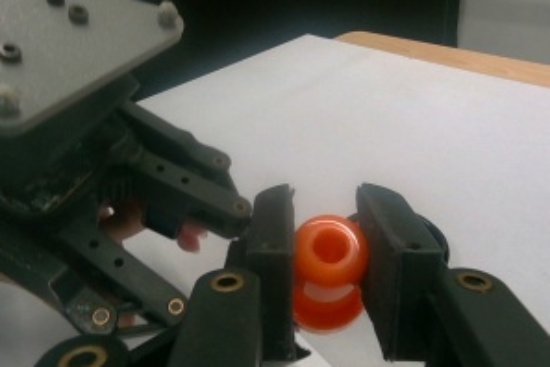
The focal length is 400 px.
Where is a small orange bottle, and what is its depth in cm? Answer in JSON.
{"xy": [328, 271], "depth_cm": 8.7}
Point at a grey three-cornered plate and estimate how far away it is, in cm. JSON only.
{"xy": [10, 37], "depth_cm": 9.3}
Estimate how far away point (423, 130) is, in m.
0.348
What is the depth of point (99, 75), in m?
0.098
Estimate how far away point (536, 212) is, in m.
0.251
